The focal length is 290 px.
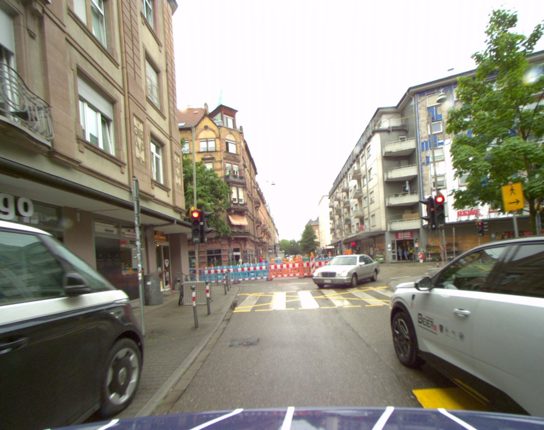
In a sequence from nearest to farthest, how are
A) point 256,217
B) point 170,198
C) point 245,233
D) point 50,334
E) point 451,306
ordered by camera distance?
point 50,334, point 451,306, point 170,198, point 245,233, point 256,217

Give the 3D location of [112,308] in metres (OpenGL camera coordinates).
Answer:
(-1.71, -1.02, -3.16)

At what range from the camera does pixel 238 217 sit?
38.9m

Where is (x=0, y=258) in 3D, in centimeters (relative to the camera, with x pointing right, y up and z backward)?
(-181, -31, -208)

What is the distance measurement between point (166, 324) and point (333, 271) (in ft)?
24.5

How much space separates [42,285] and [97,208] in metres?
5.59

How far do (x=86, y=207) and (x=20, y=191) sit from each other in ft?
5.55

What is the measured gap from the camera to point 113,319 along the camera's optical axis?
308cm

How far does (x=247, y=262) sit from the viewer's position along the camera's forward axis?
3920 cm

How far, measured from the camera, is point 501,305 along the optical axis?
6.68ft

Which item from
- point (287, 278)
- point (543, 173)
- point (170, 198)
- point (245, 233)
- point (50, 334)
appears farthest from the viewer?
point (245, 233)

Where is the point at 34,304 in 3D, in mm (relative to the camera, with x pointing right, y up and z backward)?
(-1773, -682, -2248)

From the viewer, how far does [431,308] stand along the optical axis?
290cm

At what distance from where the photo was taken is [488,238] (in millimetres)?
26130

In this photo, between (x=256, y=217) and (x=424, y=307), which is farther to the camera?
(x=256, y=217)

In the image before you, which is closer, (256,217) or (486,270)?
(486,270)

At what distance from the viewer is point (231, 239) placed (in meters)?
37.7

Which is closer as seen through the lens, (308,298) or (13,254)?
(13,254)

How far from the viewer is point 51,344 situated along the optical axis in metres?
2.16

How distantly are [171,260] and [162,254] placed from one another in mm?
751

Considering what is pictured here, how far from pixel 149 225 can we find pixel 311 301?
6.52 metres

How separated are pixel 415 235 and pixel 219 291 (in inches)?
933

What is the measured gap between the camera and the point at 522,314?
2.11 meters
